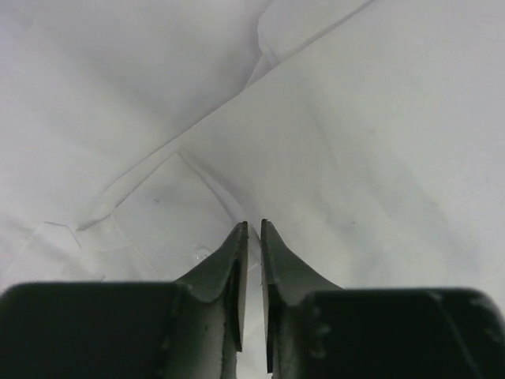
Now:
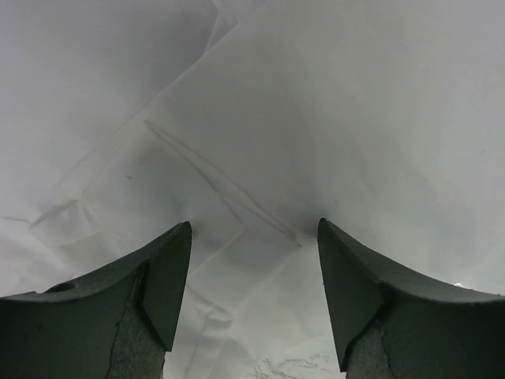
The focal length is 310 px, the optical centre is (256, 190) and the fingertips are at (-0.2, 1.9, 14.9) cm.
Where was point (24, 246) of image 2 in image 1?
[62, 250]
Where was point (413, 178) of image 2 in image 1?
[423, 201]
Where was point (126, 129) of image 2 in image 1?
[160, 157]
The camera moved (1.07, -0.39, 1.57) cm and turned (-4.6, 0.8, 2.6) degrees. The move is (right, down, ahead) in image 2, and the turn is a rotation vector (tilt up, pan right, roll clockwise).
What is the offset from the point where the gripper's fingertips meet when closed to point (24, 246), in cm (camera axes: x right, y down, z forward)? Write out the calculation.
Same point in image 1: (62, 250)
Lens distortion: small
With the camera's turn undone = (62, 250) rotated by (4.6, -0.8, -2.6) degrees = (61, 234)
Disparity in x = 61 - 24 = 37 px
Pixels from centre = 61 - 256 = -195 px
Depth = (focal length * move right - pixels from centre * move ahead) / disparity = (310 * 1.07 - (-195) * 1.57) / 37 = (331.7 - (-306.15)) / 37 = 637.85 / 37 = 17.2 cm
Right of the camera ~ -13.1 cm
Down from the camera ~ 3.1 cm
Offset = (right, down, depth) - fingertips = (-13.1, 3.1, 17.2) - (-0.2, 1.9, 14.9) = (-12.9, 1.2, 2.3) cm
Is that point where the fingertips would close? no
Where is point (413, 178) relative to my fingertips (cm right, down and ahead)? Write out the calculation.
Same point in image 1: (423, 201)
Lens distortion: small
With the camera's turn undone = (423, 201) rotated by (4.6, -0.8, -2.6) degrees = (417, 169)
Disparity in y = 169 - 178 = -9 px, too small to triangulate
Estimated depth ~ 14.0 cm
Right of the camera = (x - centre x) * depth / focal length = (413 - 256) * 14.0 / 310 = 7.1 cm
Down from the camera = (y - centre y) * depth / focal length = (178 - 190) * 14.0 / 310 = -0.5 cm
Offset = (right, down, depth) - fingertips = (7.1, -0.5, 14.0) - (-0.2, 1.9, 14.9) = (7.3, -2.4, -0.9) cm
Is that point where the fingertips would close? no
